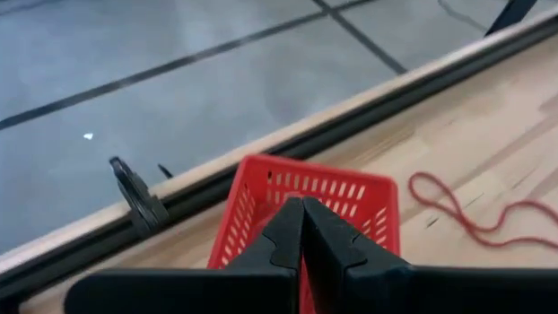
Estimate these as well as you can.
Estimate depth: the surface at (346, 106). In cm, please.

roughly 30.5 cm

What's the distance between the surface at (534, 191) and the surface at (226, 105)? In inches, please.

roughly 53.0 in

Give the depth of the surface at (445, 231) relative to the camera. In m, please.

roughly 0.244 m

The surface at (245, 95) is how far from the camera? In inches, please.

roughly 60.0 in

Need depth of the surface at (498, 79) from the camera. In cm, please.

roughly 35.0 cm

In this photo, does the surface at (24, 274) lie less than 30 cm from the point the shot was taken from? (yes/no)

yes

